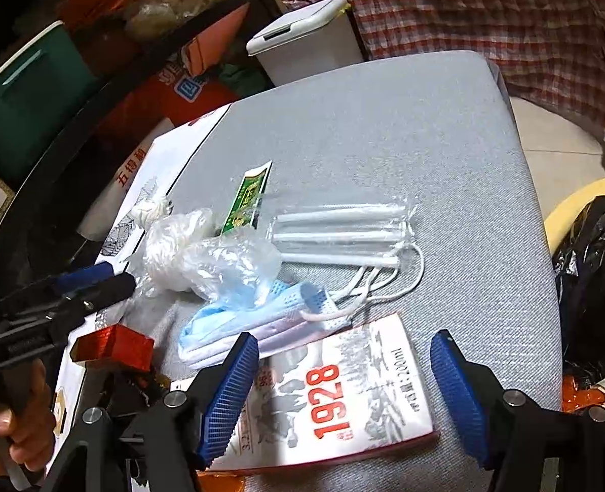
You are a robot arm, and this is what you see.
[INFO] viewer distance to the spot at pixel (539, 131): 0.52 meters
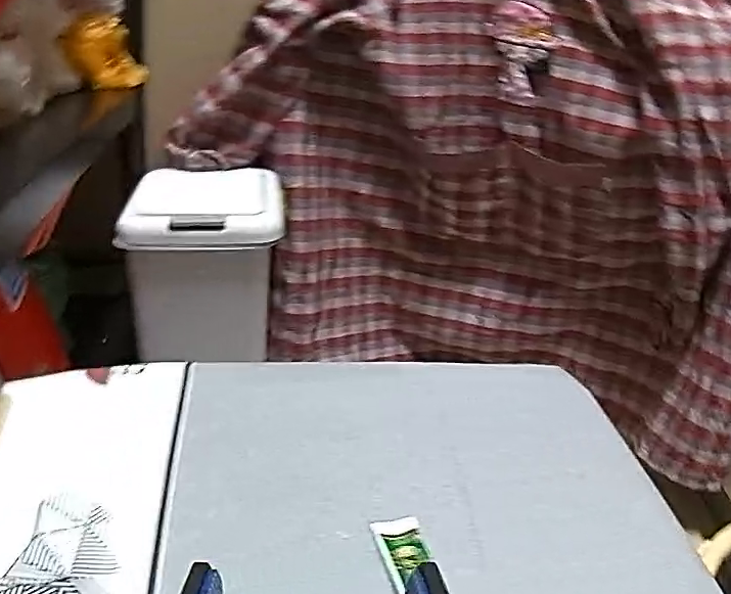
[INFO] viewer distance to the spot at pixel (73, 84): 0.75 meters
